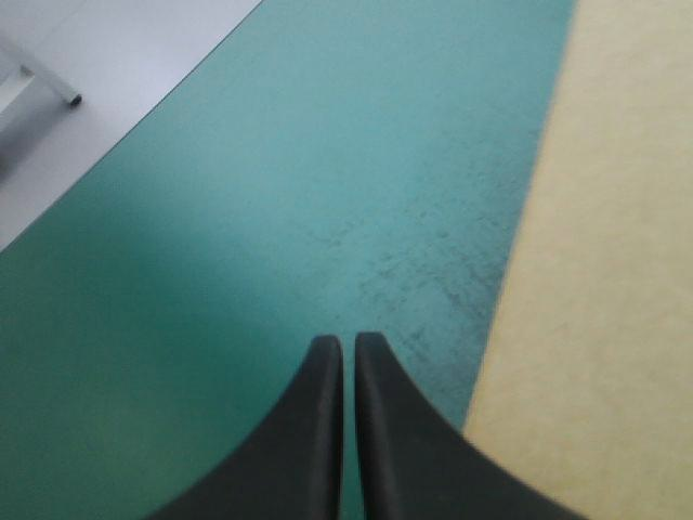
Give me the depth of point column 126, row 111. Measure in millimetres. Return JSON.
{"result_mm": 1152}
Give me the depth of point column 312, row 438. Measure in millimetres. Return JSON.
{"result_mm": 77}
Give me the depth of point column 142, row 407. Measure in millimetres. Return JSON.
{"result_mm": 446}
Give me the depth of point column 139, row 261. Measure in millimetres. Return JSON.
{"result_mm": 508}
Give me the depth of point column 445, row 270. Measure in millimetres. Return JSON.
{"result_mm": 426}
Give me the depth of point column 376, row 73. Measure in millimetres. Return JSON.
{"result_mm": 518}
